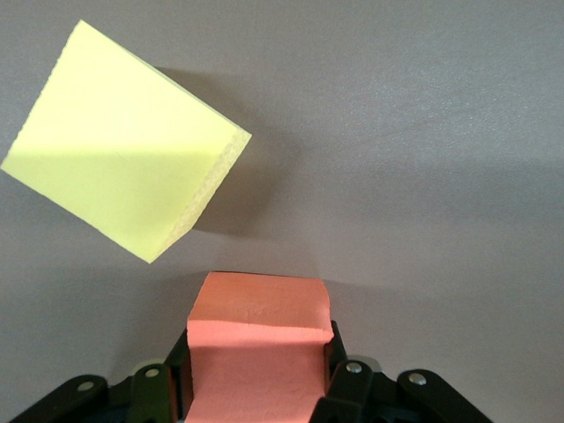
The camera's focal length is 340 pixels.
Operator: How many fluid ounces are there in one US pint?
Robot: 16 US fluid ounces
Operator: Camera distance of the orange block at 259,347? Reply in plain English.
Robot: Maybe 131mm.
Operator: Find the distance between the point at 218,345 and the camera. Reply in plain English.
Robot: Looks like 131mm.
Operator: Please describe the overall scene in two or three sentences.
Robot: The photo shows a plain grey surface with two blocks, one pale yellow and one orange. The yellow block is at the upper left, while the orange block is at the bottom between the black fingers of a gripper. Soft shadows fall across the surface around them.
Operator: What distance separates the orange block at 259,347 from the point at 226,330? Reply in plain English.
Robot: Straight line: 14mm.
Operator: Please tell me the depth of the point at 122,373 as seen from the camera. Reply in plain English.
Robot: It's roughly 199mm from the lens.
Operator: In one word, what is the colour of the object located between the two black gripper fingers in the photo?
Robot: Orange
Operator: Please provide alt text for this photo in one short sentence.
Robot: A black gripper is positioned around an orange block, with a yellow block nearby on a grey surface.
